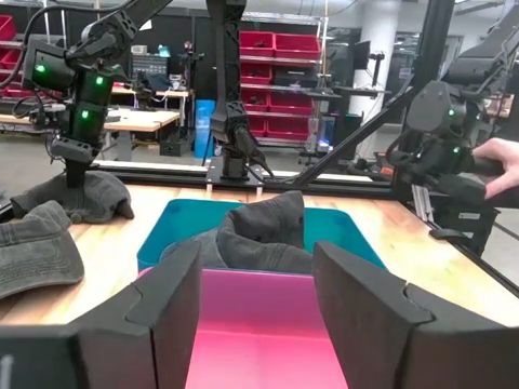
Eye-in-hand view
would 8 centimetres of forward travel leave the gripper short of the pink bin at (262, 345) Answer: yes
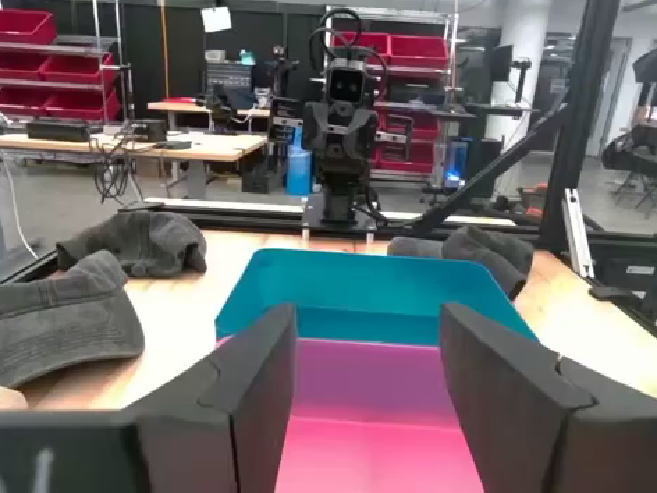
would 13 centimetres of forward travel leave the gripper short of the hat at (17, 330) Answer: yes
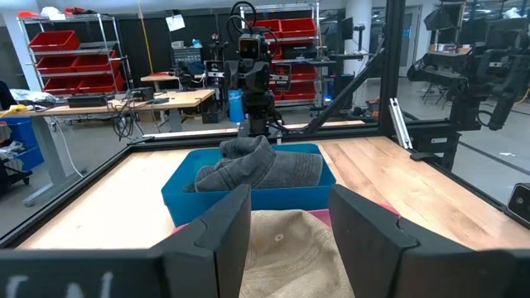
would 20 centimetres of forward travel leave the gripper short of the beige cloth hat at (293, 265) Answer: no
